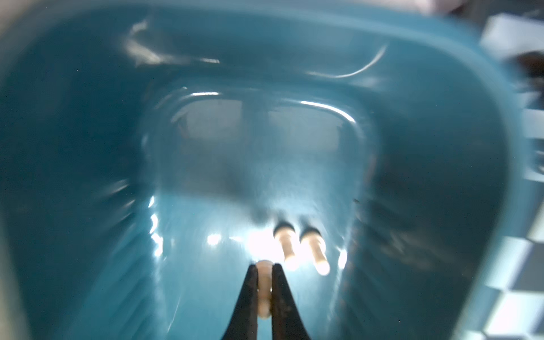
Now find how far the spot at pixel 163,278 is from the spot at pixel 465,163. Answer in centimeters. Answer: 17 cm
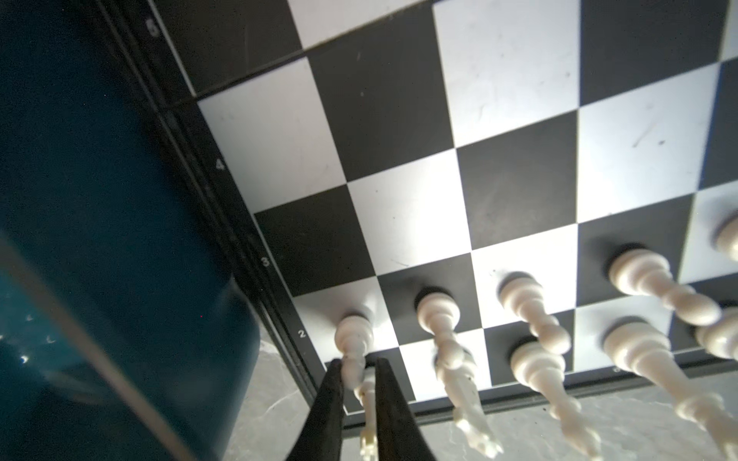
Now find how far the spot at pixel 422,302 is from the spot at pixel 285,444. Answer in centimeters. Answer: 15 cm
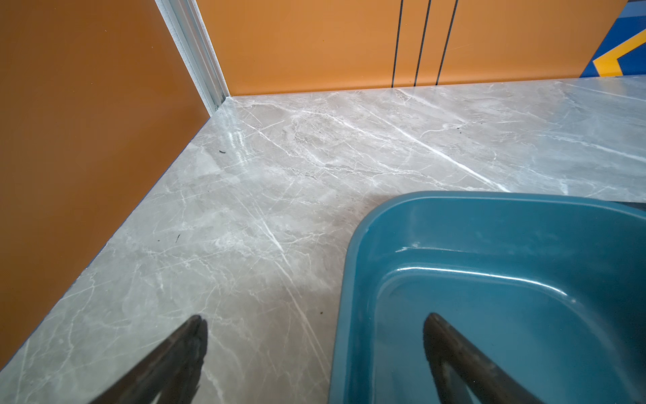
Now find how far the spot at pixel 90,340 is from the spot at pixel 430,388. Answer in centimeters. Answer: 24 cm
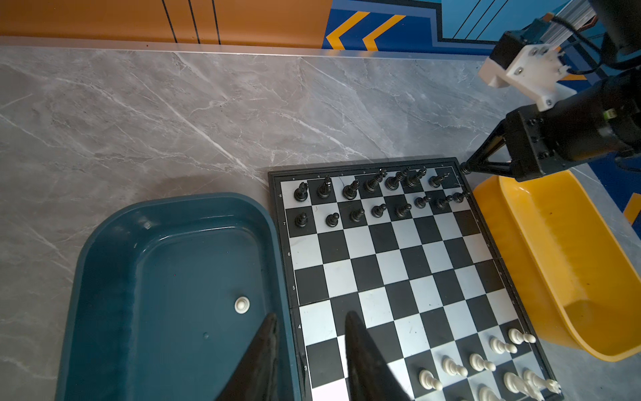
Now find how far the spot at pixel 281,132 is from the spot at pixel 100,109. Answer in centimeters. Answer: 25 cm
